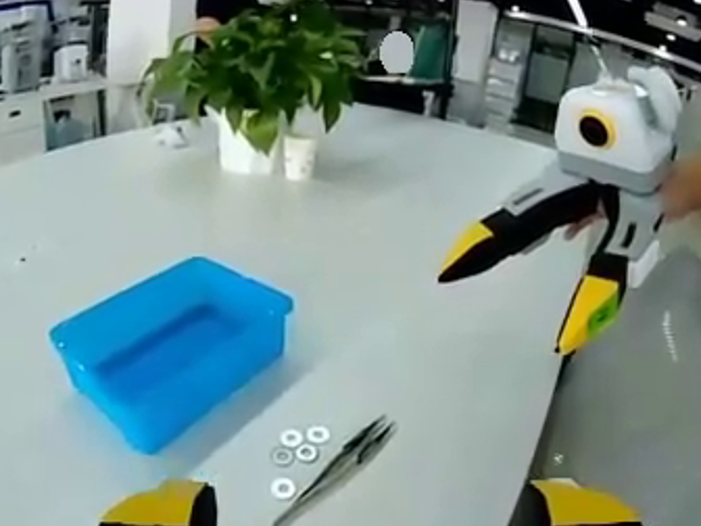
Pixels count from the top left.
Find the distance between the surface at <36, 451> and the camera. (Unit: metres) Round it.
About 0.23 m
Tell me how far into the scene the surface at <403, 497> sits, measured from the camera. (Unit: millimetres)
About 253 mm
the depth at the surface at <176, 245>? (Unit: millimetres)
About 530 mm
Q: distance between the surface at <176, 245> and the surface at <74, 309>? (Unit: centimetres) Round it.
About 17 cm
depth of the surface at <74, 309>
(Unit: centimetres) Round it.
About 39 cm
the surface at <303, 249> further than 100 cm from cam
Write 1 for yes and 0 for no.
0
